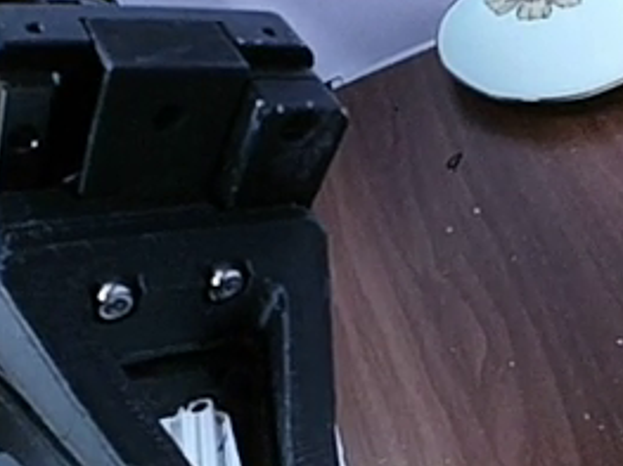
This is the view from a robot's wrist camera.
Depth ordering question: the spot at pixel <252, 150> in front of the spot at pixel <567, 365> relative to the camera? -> yes
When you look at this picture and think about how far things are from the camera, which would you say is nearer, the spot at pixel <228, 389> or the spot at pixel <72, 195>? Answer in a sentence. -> Of the spot at pixel <228, 389> and the spot at pixel <72, 195>, the shallower in depth is the spot at pixel <72, 195>.
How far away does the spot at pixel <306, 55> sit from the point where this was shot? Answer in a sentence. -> Along the camera's viewing axis, the spot at pixel <306, 55> is 15.0 cm out.
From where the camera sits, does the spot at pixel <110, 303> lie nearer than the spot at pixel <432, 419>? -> yes
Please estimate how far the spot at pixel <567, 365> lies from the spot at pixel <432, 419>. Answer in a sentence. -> Going straight from the spot at pixel <567, 365> to the spot at pixel <432, 419> covers 8.0 cm.
